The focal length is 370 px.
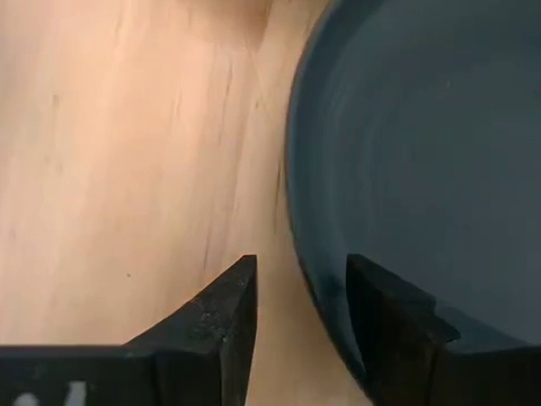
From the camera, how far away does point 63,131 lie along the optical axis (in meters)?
0.117

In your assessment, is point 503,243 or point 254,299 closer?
point 254,299

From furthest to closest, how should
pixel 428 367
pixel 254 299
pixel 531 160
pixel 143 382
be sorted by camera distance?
pixel 531 160 → pixel 254 299 → pixel 428 367 → pixel 143 382

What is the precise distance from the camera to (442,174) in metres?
0.129

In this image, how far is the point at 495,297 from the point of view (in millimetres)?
125

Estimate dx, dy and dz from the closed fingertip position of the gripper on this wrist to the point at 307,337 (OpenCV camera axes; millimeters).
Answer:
(1, 24, 8)

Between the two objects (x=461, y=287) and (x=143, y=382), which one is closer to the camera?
(x=143, y=382)

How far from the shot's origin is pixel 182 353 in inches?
1.67

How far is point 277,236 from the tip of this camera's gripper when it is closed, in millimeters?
18

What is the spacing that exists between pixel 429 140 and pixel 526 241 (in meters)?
0.051

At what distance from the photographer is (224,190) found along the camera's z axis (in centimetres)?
12.3

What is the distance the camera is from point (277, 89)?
0.442ft

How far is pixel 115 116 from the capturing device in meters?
0.121

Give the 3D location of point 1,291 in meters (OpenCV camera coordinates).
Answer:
(-0.078, 0.026, 0.104)

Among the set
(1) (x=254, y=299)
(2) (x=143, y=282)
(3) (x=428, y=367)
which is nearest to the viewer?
(3) (x=428, y=367)

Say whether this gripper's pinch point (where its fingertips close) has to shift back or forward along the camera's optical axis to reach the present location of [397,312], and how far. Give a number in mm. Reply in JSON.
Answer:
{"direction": "back", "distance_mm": 38}

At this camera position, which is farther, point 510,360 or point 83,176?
point 83,176

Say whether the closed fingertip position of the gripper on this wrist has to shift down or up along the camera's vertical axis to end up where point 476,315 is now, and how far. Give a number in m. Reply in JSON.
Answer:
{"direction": "down", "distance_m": 0.019}

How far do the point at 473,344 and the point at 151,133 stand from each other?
10.7cm

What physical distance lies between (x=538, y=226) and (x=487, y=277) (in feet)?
0.092

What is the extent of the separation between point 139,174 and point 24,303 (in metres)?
0.050

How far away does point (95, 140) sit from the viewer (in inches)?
4.65

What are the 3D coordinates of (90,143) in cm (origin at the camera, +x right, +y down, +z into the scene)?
(-5.8, -1.9, 11.8)

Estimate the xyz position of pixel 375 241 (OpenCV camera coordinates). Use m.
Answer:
(0.035, 0.013, 0.121)

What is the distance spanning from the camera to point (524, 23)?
136 millimetres

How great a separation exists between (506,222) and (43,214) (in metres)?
0.156

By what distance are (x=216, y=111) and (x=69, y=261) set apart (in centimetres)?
6.8
